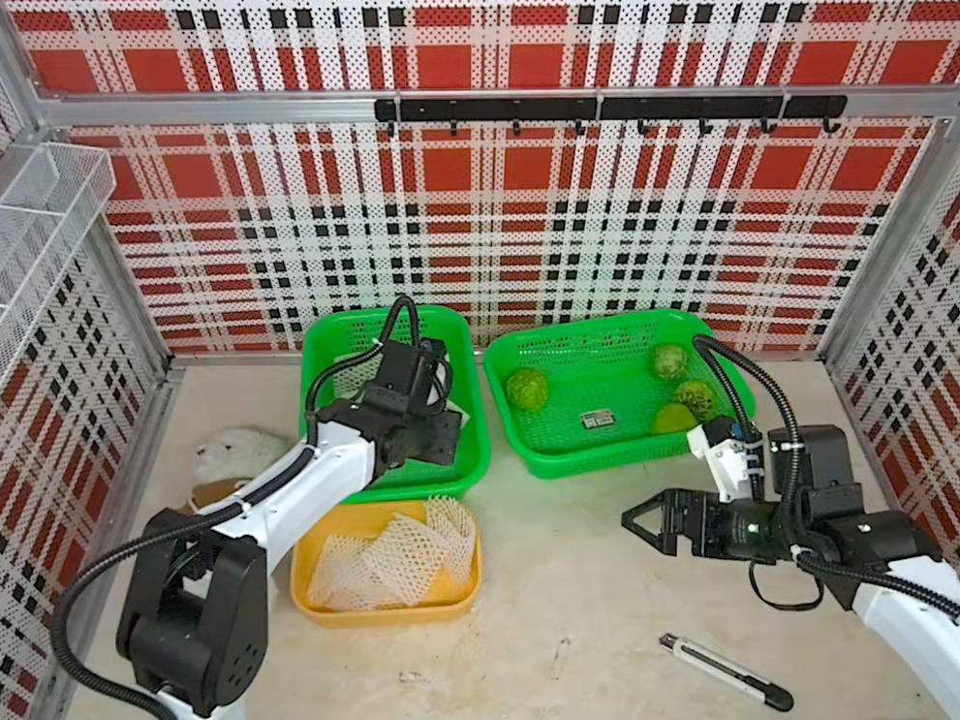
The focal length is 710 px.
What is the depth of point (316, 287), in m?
1.18
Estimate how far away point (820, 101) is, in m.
0.88
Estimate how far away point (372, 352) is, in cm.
74.2
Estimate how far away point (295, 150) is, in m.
0.98
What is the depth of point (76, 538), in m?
1.02
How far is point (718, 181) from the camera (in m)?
1.03
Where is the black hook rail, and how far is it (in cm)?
(825, 109), 90.0 cm
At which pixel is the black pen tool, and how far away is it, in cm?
(748, 680), 86.8 cm
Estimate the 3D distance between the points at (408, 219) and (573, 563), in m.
0.57
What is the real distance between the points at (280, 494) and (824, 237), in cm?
95.1
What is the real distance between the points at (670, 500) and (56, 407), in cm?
82.1
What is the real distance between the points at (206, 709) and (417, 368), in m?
0.38
